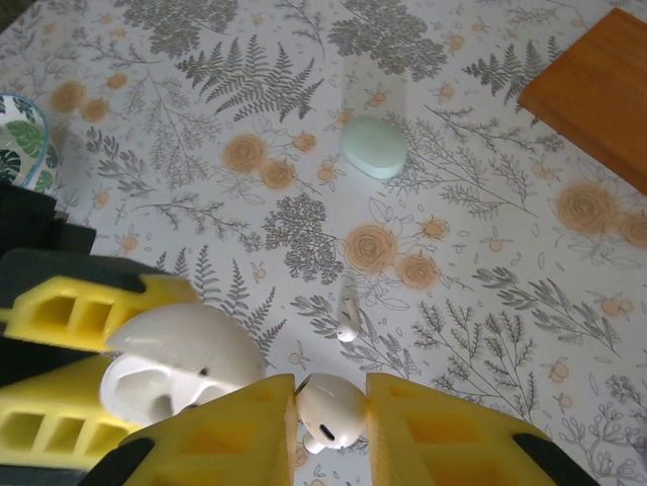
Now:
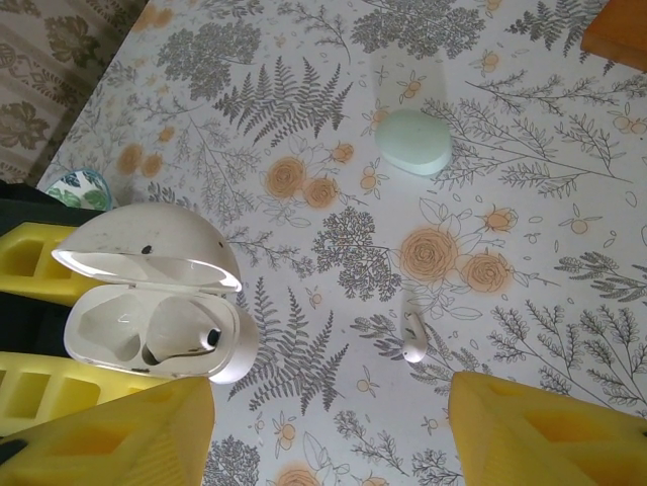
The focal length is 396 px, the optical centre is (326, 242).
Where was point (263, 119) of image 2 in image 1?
[228, 92]
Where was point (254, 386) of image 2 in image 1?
hidden
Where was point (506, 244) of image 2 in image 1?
[437, 250]
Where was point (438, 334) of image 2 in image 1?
[369, 319]
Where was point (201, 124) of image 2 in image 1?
[160, 80]
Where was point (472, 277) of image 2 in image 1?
[405, 274]
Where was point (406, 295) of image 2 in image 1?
[346, 281]
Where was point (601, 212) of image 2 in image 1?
[512, 236]
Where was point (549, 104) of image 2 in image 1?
[487, 141]
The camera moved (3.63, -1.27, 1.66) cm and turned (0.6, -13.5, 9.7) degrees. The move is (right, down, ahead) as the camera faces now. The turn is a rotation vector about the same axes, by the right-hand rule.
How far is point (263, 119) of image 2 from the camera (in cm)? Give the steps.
Match in image 1: (228, 92)
Lens distortion: small
Corrected for the turn = (228, 92) rotated by (-0.6, 13.5, -9.7) degrees = (301, 112)
Disparity in x = 301 - 263 = 38 px
Pixels from centre = 301 - 326 = -25 px
Depth = (focal length × move right - pixels from centre × move ahead) / disparity = (396 × 3.63 - (-25) × 1.66) / 38 = (1437.48 - (-41.5)) / 38 = 1478.98 / 38 = 38.9 cm
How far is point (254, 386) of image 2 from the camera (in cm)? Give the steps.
Match in image 1: hidden, so can't triangulate
Estimated depth ≈ 31.2 cm
